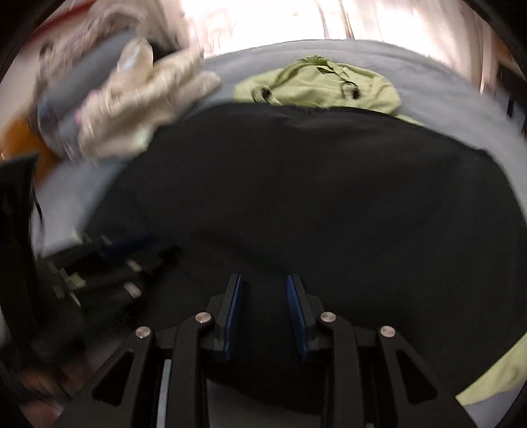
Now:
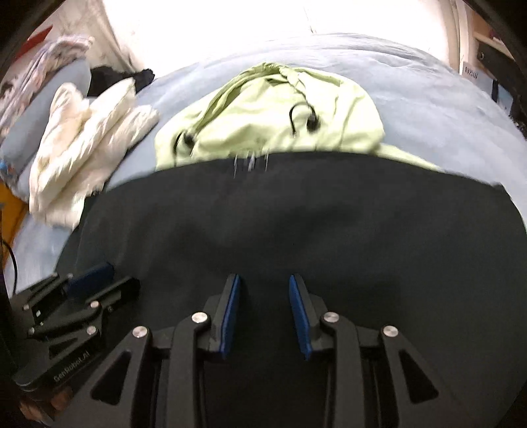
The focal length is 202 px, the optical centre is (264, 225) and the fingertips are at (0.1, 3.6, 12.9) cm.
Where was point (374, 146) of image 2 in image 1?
[393, 111]
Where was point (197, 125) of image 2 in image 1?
[270, 86]
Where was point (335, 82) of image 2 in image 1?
[370, 76]
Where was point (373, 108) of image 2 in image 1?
[395, 92]
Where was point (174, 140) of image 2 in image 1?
[252, 92]
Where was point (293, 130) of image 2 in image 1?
[343, 96]
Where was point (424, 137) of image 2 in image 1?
[431, 118]
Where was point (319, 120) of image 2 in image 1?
[360, 93]
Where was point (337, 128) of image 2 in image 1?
[371, 98]
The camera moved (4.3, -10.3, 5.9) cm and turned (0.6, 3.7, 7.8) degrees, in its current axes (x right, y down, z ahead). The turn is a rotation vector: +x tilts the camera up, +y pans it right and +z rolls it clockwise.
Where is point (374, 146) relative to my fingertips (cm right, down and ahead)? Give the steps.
In image 1: (393, 111)
Lens distortion: too large to triangulate
Depth by eye: about 16.3 cm
Right of the camera: about 10.6 cm
Down from the camera: about -7.7 cm
Offset = (right, down, depth) - fingertips = (10.6, -7.7, 16.3) - (0.1, 3.6, 12.9) = (10.5, -11.3, 3.4) cm
Is that point where the fingertips would close? no
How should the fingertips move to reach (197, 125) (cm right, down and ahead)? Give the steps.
In image 1: (270, 86)
Lens distortion: too large to triangulate
Depth by eye: about 21.5 cm
Right of the camera: about -8.2 cm
Down from the camera: about -12.3 cm
Offset = (right, down, depth) - fingertips = (-8.2, -12.3, 21.5) - (0.1, 3.6, 12.9) = (-8.3, -15.9, 8.6) cm
Is that point where the fingertips would close? no
